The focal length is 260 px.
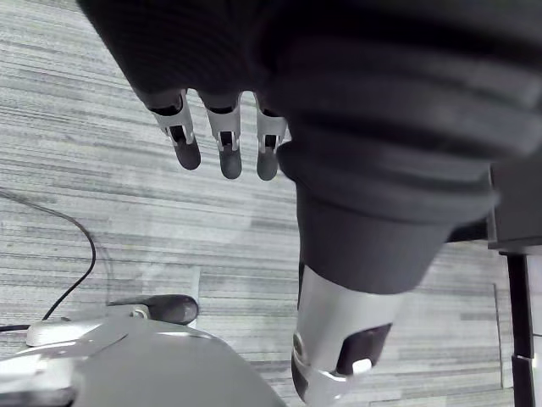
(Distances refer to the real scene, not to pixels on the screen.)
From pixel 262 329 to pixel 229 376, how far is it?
52.3 centimetres

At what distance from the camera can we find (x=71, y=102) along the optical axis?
55.1cm

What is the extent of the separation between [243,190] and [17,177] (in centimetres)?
45.8

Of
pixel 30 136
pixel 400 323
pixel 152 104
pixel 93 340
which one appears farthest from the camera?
pixel 400 323

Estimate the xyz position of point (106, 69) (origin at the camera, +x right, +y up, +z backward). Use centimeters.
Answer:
(-38.7, 32.0, -57.9)

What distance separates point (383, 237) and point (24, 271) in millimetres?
686

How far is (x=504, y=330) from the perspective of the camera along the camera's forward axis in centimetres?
88.6

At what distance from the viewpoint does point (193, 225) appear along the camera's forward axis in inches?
23.55

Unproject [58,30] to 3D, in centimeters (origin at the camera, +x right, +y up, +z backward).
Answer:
(-48.6, 39.9, -55.6)

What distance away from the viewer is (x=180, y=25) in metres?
0.06

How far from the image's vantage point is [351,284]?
0.229ft

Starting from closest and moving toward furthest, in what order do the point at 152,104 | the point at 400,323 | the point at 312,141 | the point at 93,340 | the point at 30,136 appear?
the point at 312,141 → the point at 152,104 → the point at 93,340 → the point at 30,136 → the point at 400,323

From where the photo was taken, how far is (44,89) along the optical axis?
21.15 inches

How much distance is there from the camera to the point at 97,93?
568mm

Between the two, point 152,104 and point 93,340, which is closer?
point 152,104

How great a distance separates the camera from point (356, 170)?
5.9 cm

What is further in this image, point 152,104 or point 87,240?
point 87,240

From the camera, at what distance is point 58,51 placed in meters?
0.55

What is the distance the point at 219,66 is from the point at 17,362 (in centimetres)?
20.5

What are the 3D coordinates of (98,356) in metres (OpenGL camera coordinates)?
(-0.103, -0.085, -0.148)

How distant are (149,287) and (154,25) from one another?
59.1cm

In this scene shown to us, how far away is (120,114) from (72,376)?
1.924ft

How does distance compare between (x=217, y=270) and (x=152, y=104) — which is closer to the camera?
(x=152, y=104)
